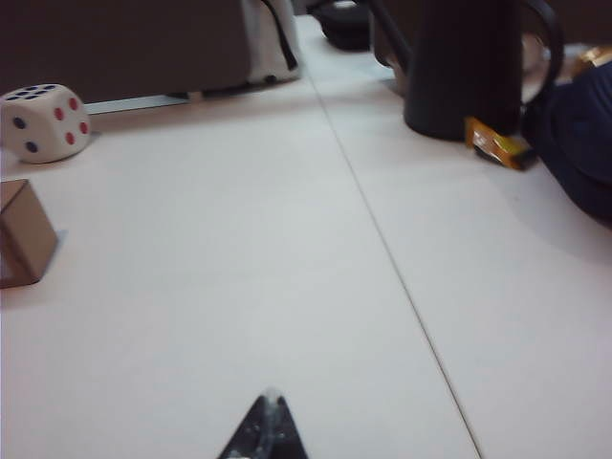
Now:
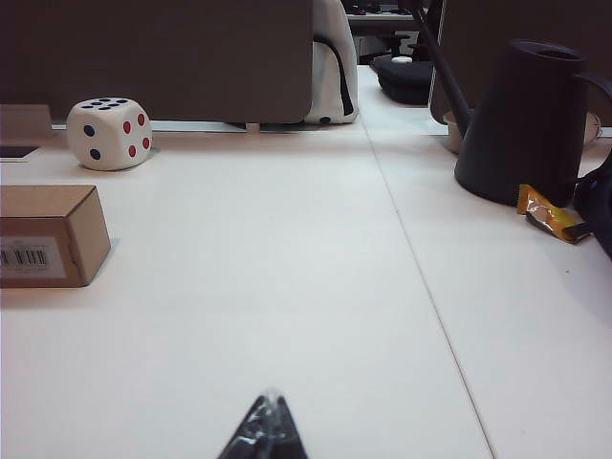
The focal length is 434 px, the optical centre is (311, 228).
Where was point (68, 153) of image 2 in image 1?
[3, 150]
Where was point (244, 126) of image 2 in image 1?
[186, 96]
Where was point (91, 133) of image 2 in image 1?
[22, 125]
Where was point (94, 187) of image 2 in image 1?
[26, 181]
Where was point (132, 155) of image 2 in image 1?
[71, 142]
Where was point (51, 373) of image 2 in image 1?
[12, 375]
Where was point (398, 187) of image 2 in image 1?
[348, 138]
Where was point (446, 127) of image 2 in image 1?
[391, 70]
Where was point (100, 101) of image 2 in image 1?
[27, 90]
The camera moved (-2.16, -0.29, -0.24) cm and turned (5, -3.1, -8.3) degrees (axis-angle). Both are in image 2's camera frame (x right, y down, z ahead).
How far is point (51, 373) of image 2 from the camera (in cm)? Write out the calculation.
In image 1: (12, 375)
Lens distortion: small
Corrected for the turn = (12, 375) rotated by (-5, 3.1, 8.3) degrees = (17, 369)
Parallax in x = 17 - 51 = -34 px
Pixels from centre = 17 - 311 = -294 px
Depth = (focal length · move right - pixels from centre · move ahead) / parallax = (434 · (-2.16) - (-294) · (-0.24)) / (-34) = (-937.44 - 70.56) / (-34) = -1008 / (-34) = 29.6 cm
